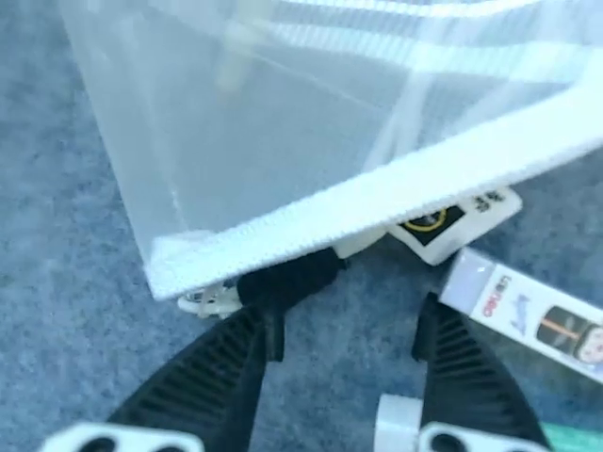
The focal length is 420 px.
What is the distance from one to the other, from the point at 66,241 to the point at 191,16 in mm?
96

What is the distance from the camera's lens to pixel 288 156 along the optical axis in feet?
0.44

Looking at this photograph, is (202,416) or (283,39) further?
(283,39)

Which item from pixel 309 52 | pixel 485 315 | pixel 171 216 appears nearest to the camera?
pixel 485 315

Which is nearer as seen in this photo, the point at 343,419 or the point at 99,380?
the point at 343,419

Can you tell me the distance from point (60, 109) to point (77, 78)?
14mm

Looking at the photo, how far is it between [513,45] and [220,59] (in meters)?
0.09

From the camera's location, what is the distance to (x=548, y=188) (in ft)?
0.37

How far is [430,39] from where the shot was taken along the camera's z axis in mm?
118

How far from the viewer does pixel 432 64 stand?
0.12 meters

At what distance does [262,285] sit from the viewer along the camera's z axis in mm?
128

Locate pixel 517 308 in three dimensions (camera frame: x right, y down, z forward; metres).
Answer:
(0.050, 0.020, 0.104)

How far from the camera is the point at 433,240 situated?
0.396 ft

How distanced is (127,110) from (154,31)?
0.03m

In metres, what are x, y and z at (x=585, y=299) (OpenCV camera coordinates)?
(0.072, 0.019, 0.113)

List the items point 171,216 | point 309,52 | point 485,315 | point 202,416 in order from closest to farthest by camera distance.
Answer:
1. point 202,416
2. point 485,315
3. point 309,52
4. point 171,216

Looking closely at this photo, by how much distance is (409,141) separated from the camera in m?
0.12

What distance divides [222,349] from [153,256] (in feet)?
0.21

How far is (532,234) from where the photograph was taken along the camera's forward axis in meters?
0.12

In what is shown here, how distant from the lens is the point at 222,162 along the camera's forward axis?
14.1 cm

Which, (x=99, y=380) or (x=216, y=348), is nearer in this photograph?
(x=216, y=348)

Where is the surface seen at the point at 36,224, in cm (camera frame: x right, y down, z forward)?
(-10.9, -0.1, 16.8)

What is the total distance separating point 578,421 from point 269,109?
0.413ft
